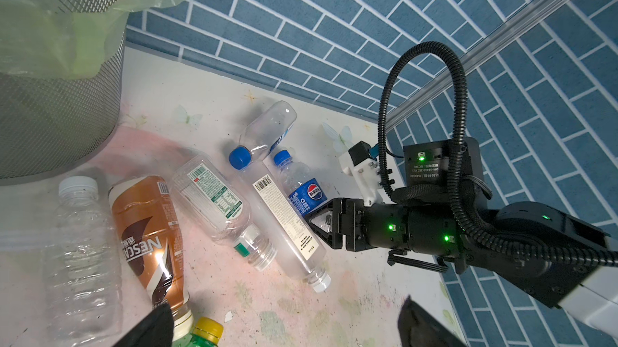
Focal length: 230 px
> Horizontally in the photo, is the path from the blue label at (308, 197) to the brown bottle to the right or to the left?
left
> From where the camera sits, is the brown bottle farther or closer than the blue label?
closer
